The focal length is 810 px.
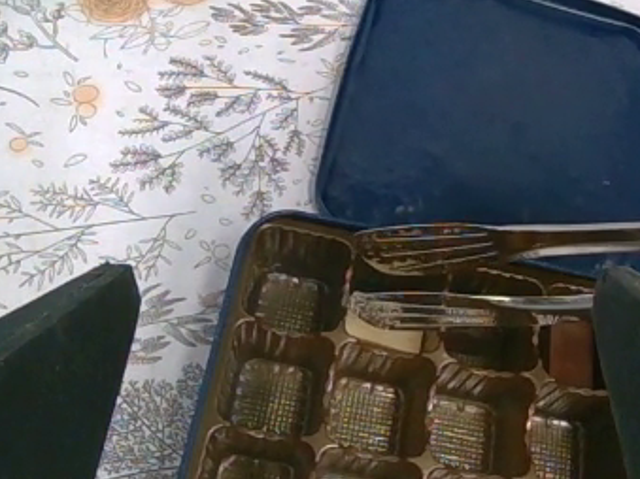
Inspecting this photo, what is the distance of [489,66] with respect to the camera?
453 mm

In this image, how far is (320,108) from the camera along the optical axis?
43.5 cm

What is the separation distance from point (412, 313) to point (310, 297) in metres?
0.052

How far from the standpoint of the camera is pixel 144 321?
0.384 meters

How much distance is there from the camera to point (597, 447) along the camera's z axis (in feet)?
1.183

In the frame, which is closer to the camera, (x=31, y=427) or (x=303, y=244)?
(x=31, y=427)

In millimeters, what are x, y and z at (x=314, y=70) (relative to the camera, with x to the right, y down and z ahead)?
(-2, -94, 444)

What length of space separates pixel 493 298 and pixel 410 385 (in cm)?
5.5

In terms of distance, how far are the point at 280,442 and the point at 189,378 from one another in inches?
2.43

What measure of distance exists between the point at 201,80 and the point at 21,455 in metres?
0.349

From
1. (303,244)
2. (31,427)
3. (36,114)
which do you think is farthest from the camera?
(36,114)

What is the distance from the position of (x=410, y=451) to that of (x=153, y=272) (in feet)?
0.475

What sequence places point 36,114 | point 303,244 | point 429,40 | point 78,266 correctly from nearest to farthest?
point 303,244 → point 78,266 → point 36,114 → point 429,40

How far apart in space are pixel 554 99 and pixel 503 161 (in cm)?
5.4

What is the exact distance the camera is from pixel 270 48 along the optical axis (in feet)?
1.467

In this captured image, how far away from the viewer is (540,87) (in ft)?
1.479

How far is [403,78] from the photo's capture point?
0.445 metres

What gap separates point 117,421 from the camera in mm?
366

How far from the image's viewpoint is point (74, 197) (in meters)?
0.404

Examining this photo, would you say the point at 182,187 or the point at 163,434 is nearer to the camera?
the point at 163,434

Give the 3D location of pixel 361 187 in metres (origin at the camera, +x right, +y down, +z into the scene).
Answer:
(0.022, -0.027, 0.418)

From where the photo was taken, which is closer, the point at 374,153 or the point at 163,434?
the point at 163,434

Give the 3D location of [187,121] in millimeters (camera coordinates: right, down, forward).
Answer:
(-68, -62, 425)
